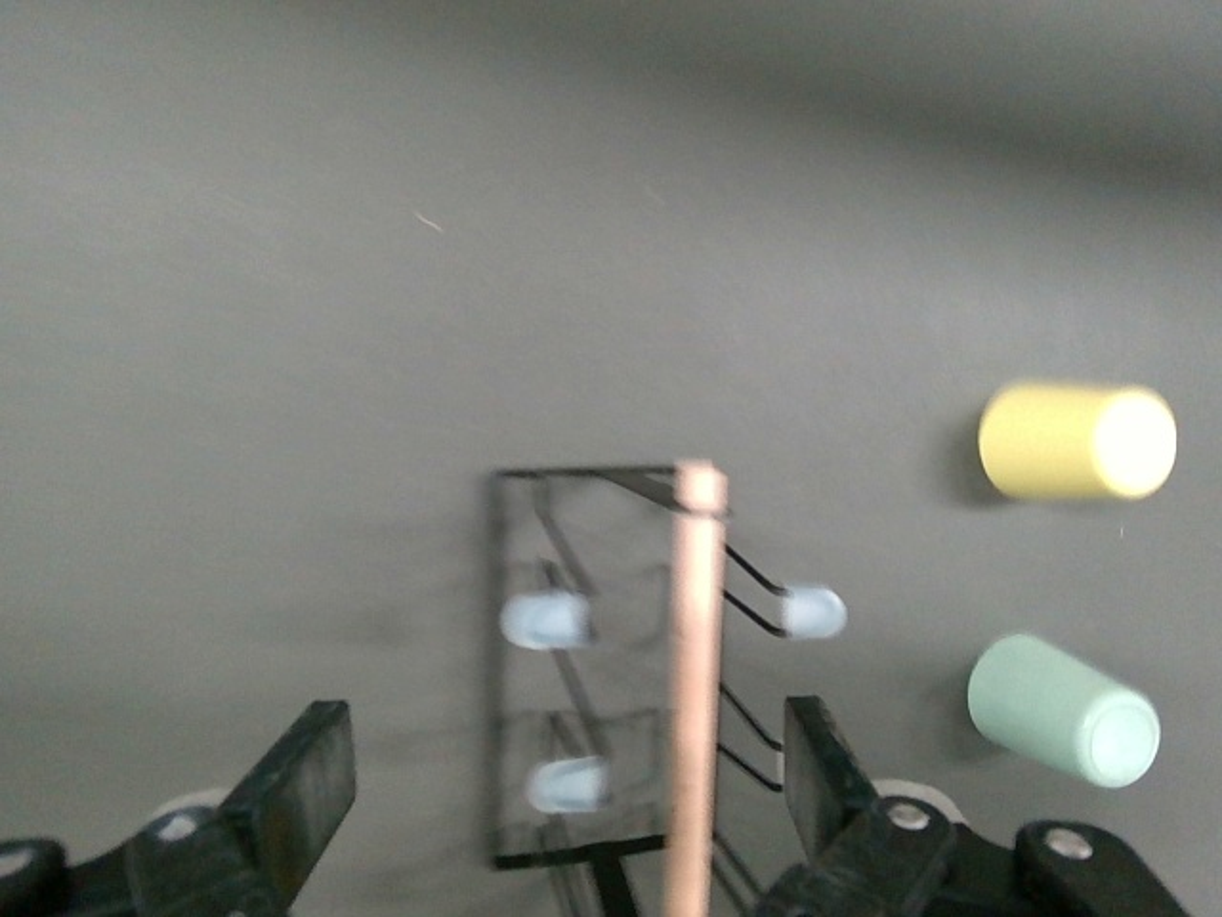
**Question:** Planning a pinch grasp on the yellow cup: how wide is it (inches)?
**Answer:** 2.7 inches

